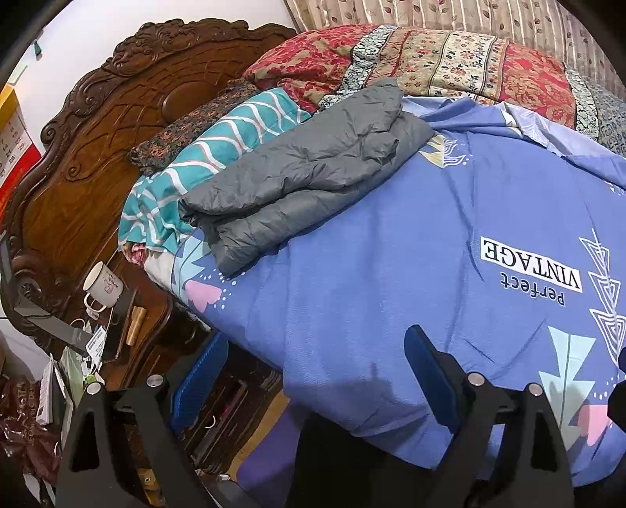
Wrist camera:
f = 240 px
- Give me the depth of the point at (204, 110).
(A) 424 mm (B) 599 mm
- (B)
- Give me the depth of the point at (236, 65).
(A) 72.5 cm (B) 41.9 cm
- (A)
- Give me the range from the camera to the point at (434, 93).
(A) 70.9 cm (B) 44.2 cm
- (B)
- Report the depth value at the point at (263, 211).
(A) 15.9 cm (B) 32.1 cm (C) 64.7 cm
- (B)
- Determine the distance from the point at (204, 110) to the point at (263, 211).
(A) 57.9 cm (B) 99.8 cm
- (A)
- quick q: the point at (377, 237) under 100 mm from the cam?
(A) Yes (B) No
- (B)
